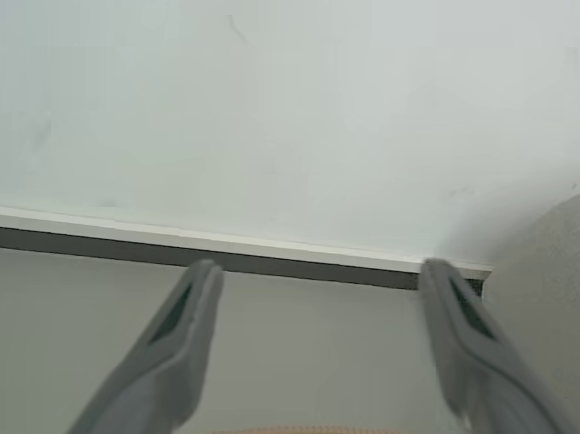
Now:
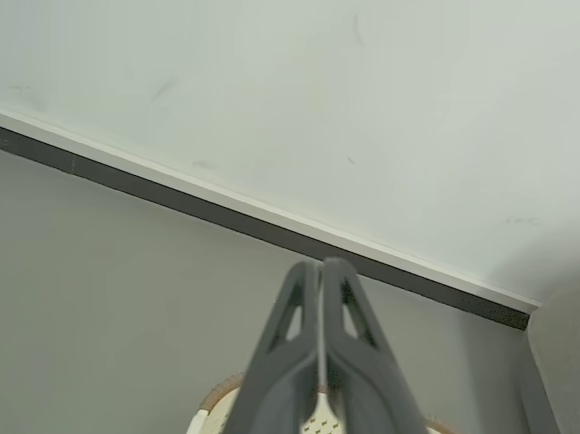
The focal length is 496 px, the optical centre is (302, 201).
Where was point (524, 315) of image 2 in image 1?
[478, 282]
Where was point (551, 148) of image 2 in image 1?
[469, 115]
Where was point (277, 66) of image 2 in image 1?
[162, 87]
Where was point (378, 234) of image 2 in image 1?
[315, 236]
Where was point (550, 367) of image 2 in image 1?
[510, 339]
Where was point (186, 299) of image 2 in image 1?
[120, 356]
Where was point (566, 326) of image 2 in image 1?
[518, 295]
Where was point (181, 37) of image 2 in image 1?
[46, 76]
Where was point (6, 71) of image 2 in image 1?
out of view
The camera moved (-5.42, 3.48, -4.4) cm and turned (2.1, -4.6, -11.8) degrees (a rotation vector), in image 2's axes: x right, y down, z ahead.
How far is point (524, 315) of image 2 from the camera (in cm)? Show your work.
In image 1: (478, 282)
Lens distortion: small
Corrected for the turn = (478, 282) rotated by (-2.1, 4.6, 11.8) degrees = (502, 343)
Parallax in y = 343 - 315 = 28 px
Pixels from centre = 343 - 201 = 142 px
Depth = (focal length · move down - pixels from centre · move ahead) / parallax = (496 · 3.48 - 142 · (-4.4)) / 28 = (1726.08 - (-624.8)) / 28 = 2350.88 / 28 = 84.0 cm
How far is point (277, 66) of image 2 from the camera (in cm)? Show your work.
In image 1: (162, 87)
Lens distortion: small
Corrected for the turn = (162, 87) rotated by (-2.1, 4.6, 11.8) degrees = (228, 86)
Parallax in x = 228 - 277 = -49 px
Pixels from centre = 228 - 302 = -74 px
Depth = (focal length · move right - pixels from centre · move ahead) / parallax = (496 · (-5.42) - (-74) · (-4.4)) / (-49) = (-2688.32 - 325.6) / (-49) = -3013.92 / (-49) = 61.5 cm
